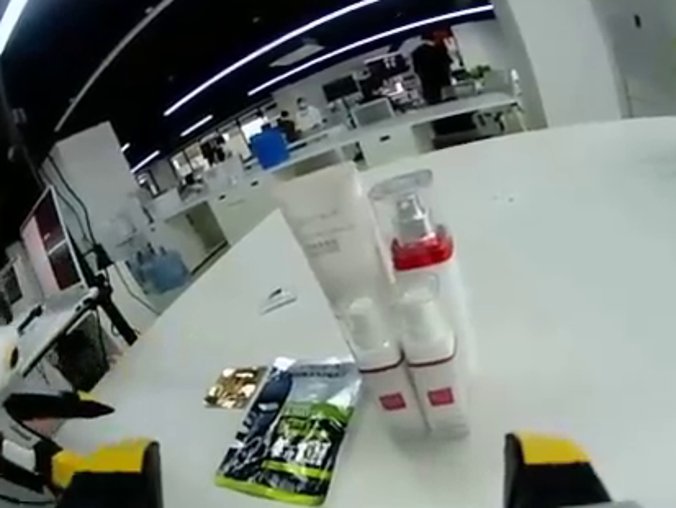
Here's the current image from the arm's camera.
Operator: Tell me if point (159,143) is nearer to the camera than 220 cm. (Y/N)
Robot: N
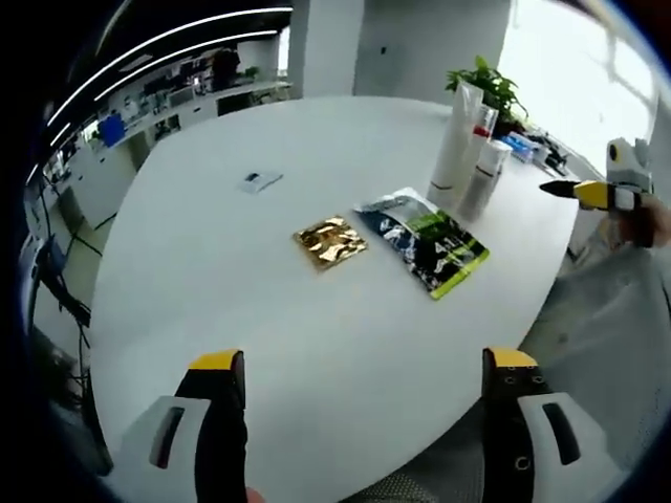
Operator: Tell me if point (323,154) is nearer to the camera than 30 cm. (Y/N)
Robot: N
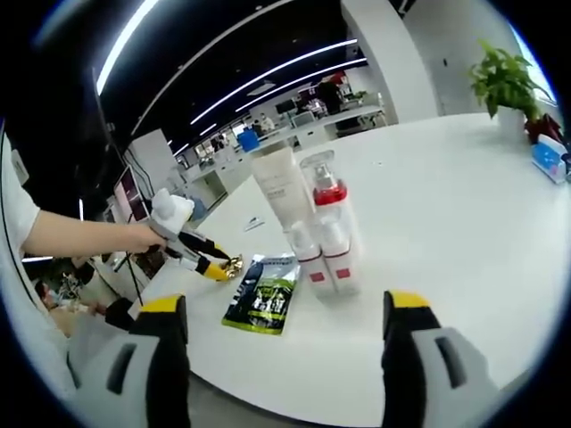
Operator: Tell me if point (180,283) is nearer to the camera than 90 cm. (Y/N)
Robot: Y
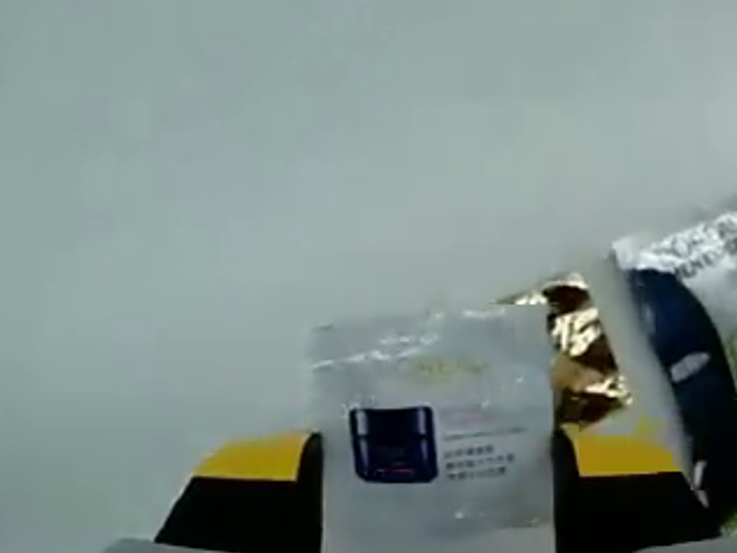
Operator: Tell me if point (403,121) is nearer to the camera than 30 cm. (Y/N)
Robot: Y
